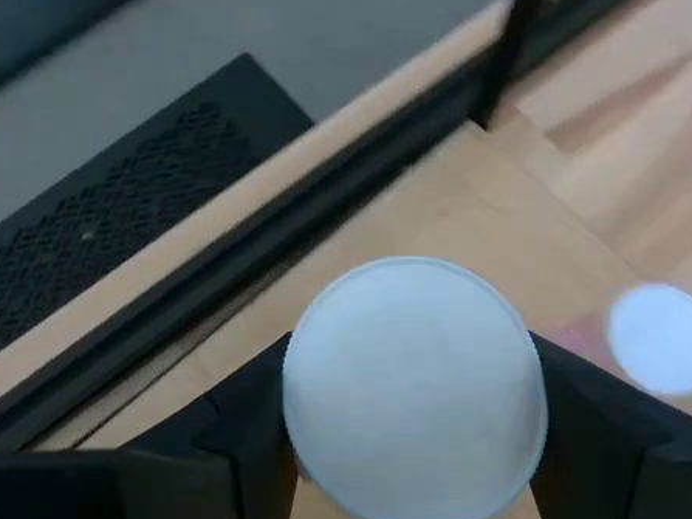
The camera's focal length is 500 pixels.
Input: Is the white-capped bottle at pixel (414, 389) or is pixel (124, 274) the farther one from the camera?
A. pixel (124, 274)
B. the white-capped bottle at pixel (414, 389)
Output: A. pixel (124, 274)
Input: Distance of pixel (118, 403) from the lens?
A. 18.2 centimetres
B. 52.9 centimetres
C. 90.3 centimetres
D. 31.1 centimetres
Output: A. 18.2 centimetres
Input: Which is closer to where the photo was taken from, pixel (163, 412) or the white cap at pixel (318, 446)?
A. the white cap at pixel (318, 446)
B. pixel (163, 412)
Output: A. the white cap at pixel (318, 446)
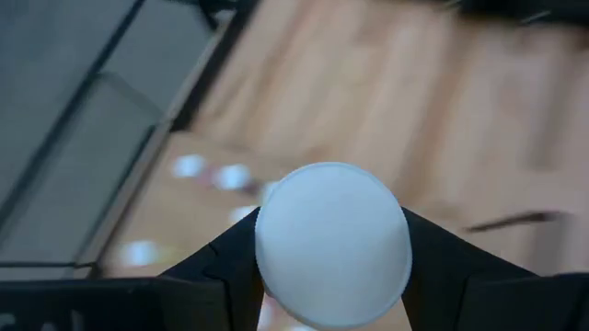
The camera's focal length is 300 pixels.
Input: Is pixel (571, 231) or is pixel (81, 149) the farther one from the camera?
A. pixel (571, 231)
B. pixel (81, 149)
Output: B. pixel (81, 149)
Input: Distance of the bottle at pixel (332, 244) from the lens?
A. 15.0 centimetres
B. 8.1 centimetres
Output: B. 8.1 centimetres
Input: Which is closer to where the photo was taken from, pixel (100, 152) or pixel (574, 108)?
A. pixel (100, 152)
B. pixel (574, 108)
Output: B. pixel (574, 108)
